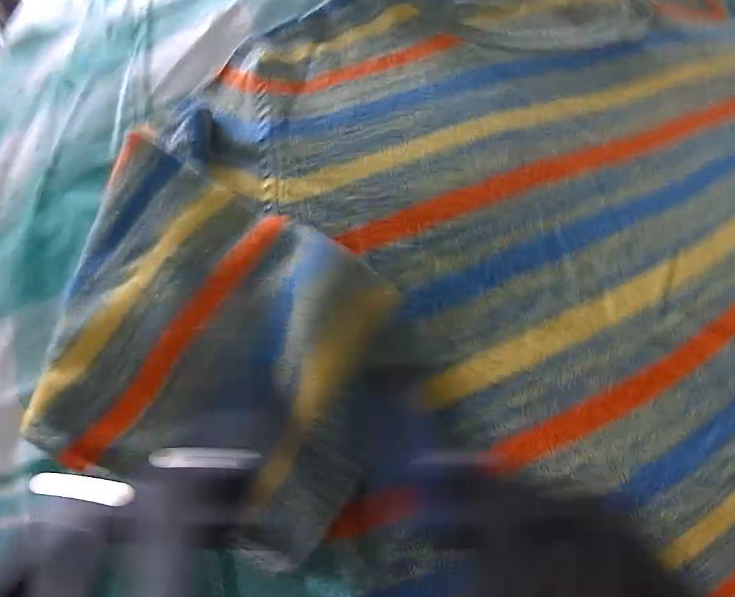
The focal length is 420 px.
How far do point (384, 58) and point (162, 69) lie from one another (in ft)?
0.43

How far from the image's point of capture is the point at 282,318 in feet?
0.41

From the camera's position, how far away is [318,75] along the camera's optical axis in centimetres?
16.7

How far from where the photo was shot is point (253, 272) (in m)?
0.13

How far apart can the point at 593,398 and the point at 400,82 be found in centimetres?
13.7

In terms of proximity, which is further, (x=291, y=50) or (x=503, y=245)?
(x=291, y=50)

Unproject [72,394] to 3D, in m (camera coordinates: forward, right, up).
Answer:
(0.114, -0.098, -0.034)

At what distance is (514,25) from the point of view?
16.5 cm

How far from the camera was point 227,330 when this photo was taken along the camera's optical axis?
0.12 m

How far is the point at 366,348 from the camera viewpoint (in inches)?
4.63

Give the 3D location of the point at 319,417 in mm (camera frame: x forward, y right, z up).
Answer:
(110, -13, -32)

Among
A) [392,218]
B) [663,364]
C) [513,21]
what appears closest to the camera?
[663,364]

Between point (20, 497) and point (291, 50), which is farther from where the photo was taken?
point (291, 50)

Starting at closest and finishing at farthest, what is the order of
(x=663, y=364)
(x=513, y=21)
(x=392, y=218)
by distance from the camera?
1. (x=663, y=364)
2. (x=392, y=218)
3. (x=513, y=21)

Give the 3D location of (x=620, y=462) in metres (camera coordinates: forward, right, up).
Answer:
(0.090, 0.067, -0.044)

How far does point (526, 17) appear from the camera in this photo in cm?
16.5

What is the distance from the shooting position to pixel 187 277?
0.14 m

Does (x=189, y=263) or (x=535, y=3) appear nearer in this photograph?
(x=189, y=263)

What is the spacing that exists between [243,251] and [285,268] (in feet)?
0.06

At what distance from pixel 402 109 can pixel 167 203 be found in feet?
0.33

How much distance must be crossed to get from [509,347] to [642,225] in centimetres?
6.4

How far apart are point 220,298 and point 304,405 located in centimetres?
4.6

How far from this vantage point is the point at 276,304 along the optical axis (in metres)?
0.13
